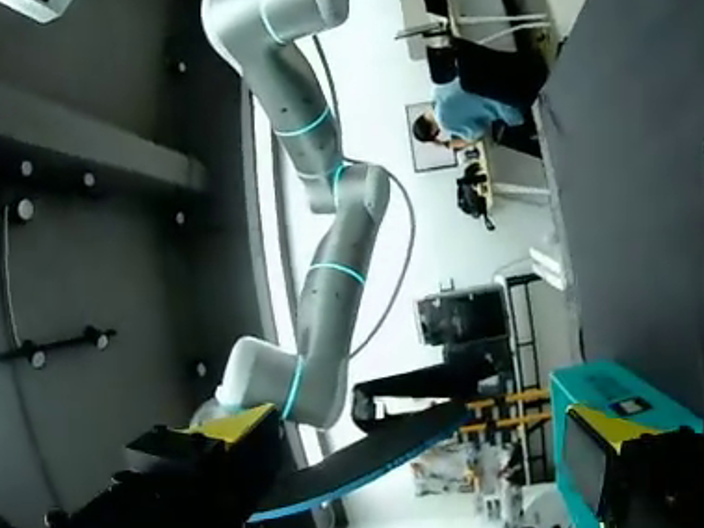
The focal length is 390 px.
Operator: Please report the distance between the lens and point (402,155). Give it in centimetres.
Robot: Approximately 328.2 centimetres
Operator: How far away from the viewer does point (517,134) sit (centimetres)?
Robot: Approximately 236.7 centimetres
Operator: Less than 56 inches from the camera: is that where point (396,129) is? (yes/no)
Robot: No
